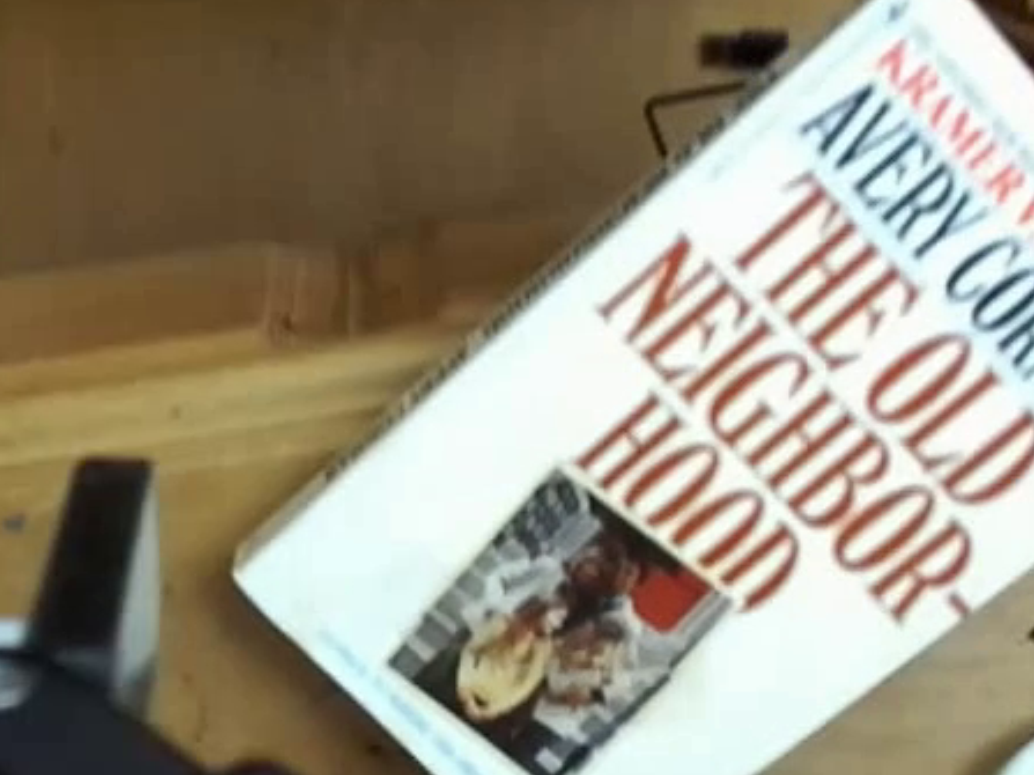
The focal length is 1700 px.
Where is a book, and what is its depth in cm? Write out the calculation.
Pixel: (748, 454)
Endpoints: (567, 249), (916, 653)
Span in pixels = √((916 − 567)² + (653 − 249)²) = 534 px
True span ≈ 11.1 cm
Depth = focal length × true span ÷ span in pixels = 1700 × 11.1 ÷ 534 = 35.3 cm
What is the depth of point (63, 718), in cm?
11.2
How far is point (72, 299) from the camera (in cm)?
45.3
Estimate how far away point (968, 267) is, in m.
0.318
